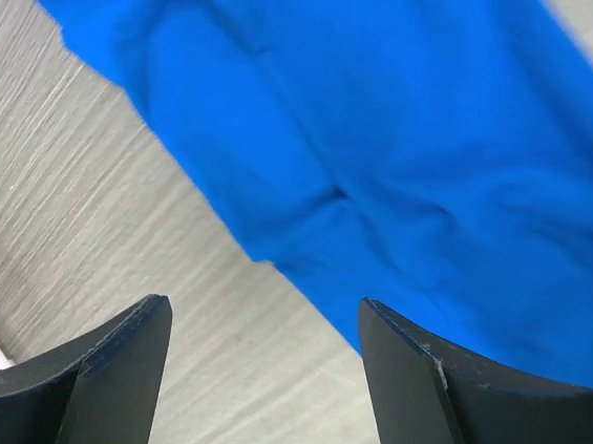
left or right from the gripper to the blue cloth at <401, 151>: right
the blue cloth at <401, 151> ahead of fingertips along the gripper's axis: 101mm
